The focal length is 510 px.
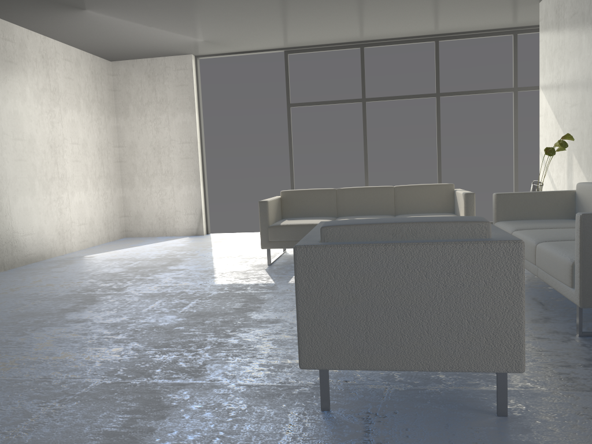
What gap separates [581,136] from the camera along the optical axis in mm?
4435

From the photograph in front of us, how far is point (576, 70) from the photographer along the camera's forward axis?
4494 mm

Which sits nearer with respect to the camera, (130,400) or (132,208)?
(130,400)

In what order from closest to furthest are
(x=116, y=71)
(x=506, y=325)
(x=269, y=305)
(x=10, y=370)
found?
(x=506, y=325), (x=10, y=370), (x=269, y=305), (x=116, y=71)

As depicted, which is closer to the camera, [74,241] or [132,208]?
[74,241]

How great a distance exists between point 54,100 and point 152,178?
5.72 feet

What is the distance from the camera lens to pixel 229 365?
2.29 metres

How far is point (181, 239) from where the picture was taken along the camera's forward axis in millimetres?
6976

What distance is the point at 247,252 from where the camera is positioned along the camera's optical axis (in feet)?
18.1

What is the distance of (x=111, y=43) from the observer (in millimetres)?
6235

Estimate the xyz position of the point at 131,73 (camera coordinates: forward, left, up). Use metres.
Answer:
(7.18, 2.30, 2.08)

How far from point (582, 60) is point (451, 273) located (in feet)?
12.0

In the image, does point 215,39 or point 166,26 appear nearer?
point 166,26

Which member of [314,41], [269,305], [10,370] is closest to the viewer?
[10,370]

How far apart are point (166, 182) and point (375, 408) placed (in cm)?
598

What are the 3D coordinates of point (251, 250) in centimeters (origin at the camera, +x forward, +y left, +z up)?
(567, 49, -31)

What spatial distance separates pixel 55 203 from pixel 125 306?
304cm

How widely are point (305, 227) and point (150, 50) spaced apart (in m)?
3.68

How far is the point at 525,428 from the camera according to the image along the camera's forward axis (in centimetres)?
163

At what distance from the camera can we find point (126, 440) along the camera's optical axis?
1669 millimetres

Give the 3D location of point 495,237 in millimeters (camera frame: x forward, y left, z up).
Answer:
(1698, -662, -53)

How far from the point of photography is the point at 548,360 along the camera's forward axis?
7.10 feet

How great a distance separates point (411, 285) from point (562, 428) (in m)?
0.64
